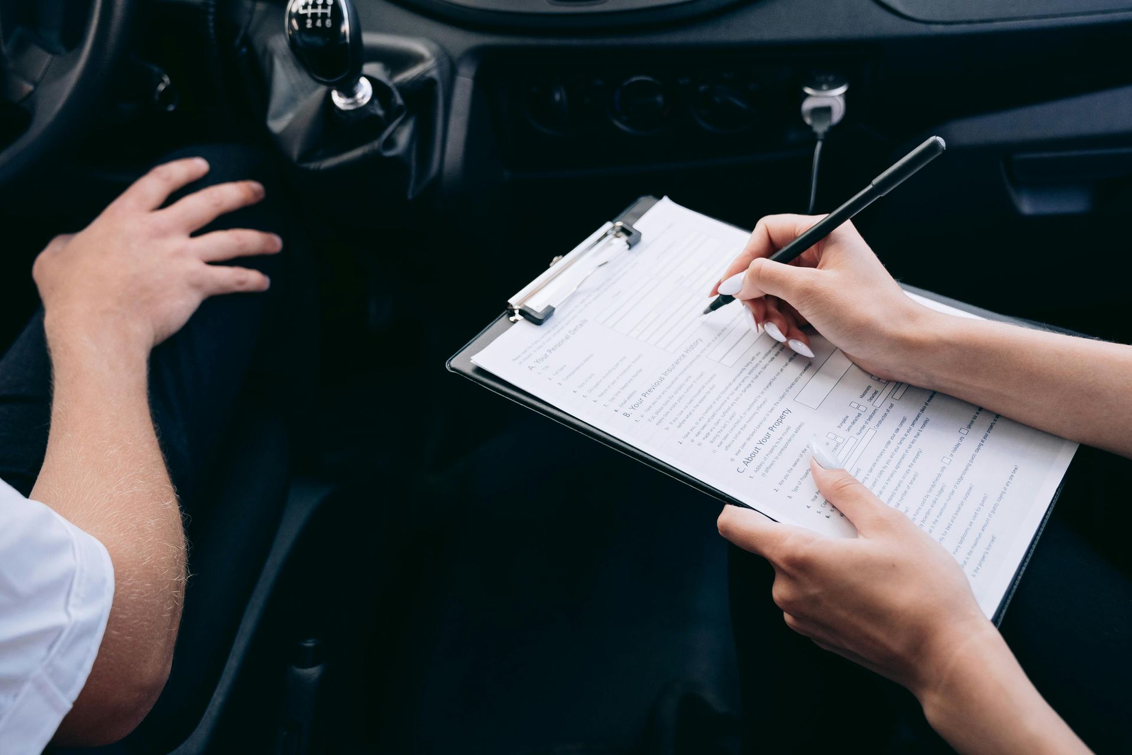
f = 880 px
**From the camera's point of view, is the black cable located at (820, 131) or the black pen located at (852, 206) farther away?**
the black cable

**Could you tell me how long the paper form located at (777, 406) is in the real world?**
11.4 in

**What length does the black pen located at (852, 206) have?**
6.0 in

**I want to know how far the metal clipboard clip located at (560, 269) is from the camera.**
20.1 in

